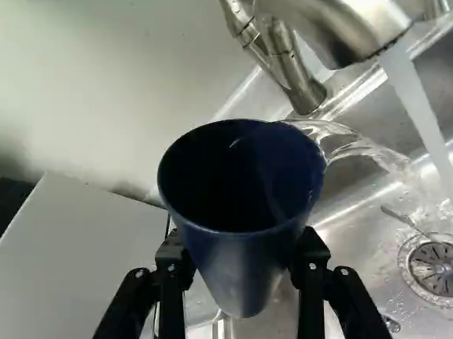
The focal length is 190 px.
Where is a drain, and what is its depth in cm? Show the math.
Position in the image: (440, 268)
Endpoints: (437, 294), (445, 243)
Size in the image = √((445 − 437)² + (294 − 243)²) = 52 px
True size ≈ 8.1 cm
Depth = focal length × true size ÷ size in the image = 190 × 8.1 ÷ 52 = 29.6 cm
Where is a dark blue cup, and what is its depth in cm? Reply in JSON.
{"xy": [241, 180], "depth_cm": 15.1}
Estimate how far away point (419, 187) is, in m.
0.341
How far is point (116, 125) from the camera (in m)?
0.423
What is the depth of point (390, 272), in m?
0.332
